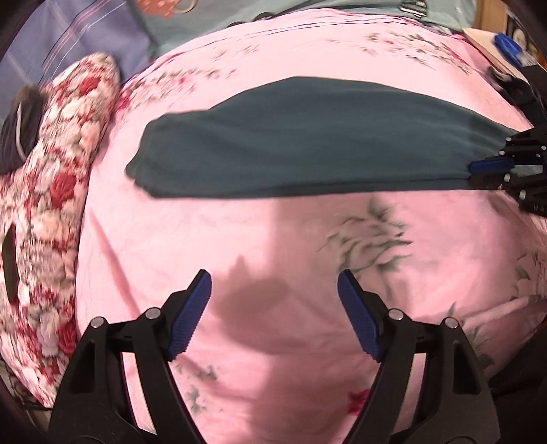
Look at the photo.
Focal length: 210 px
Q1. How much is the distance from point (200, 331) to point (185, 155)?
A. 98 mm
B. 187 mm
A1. B. 187 mm

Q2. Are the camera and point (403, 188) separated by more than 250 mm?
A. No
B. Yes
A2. A. No

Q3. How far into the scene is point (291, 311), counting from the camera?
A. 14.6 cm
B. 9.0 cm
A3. A. 14.6 cm

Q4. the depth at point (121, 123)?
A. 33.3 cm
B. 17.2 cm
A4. A. 33.3 cm

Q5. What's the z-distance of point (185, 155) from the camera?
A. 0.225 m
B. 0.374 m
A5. A. 0.225 m

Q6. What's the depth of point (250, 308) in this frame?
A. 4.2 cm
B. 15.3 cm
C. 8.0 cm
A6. B. 15.3 cm

